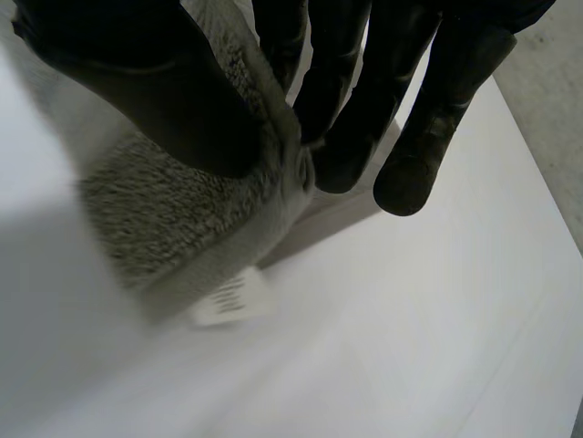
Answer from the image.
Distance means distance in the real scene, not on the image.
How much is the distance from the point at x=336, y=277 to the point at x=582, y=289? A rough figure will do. Approximately 50 centimetres.
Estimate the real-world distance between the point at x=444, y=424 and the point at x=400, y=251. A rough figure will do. That's roughly 14 centimetres.
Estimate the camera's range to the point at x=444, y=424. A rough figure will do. Close to 28 centimetres.
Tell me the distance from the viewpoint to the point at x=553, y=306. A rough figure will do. Roughly 46 centimetres.
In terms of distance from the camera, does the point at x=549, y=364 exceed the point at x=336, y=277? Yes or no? yes
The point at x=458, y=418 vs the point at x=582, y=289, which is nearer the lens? That's the point at x=458, y=418.
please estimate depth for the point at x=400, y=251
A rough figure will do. Around 31 centimetres.
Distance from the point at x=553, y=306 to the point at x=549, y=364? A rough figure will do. Roughly 9 centimetres.
